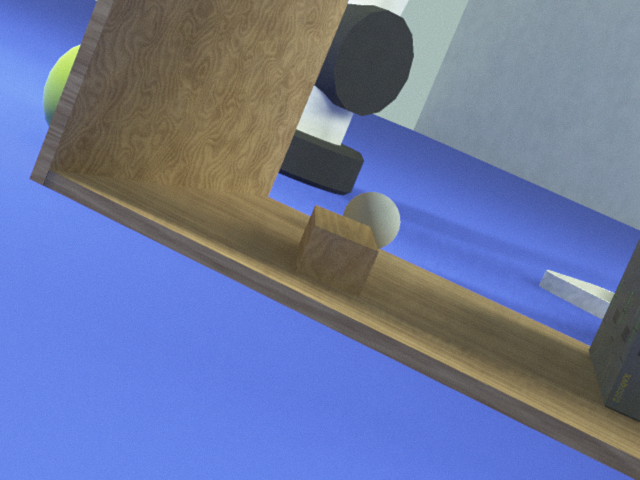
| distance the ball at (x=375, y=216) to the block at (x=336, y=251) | 14 cm |
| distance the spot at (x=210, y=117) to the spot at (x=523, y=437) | 25 cm |
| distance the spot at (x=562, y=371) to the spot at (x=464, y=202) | 106 cm |
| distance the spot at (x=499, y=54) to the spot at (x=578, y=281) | 491 cm |
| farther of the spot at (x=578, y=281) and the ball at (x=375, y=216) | The spot at (x=578, y=281) |
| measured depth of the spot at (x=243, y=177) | 62 cm |
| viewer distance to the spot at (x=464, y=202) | 153 cm |
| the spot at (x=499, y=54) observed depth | 568 cm |
